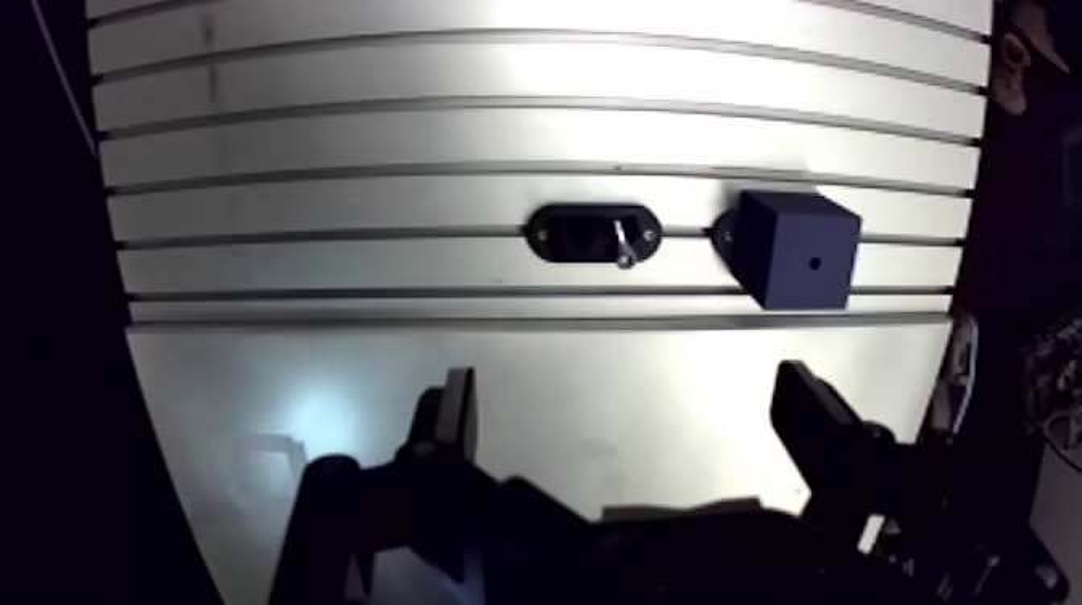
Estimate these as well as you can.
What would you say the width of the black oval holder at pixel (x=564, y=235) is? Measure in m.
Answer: 0.046 metres wide.
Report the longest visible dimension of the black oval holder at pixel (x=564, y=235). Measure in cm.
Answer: Best guess, 10.7 centimetres.
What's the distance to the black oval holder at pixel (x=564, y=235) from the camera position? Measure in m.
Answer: Close to 0.457 metres.
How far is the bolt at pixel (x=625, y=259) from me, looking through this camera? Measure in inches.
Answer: That's 17.1 inches.
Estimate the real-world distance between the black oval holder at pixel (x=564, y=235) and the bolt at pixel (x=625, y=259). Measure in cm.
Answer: That's roughly 5.1 centimetres.
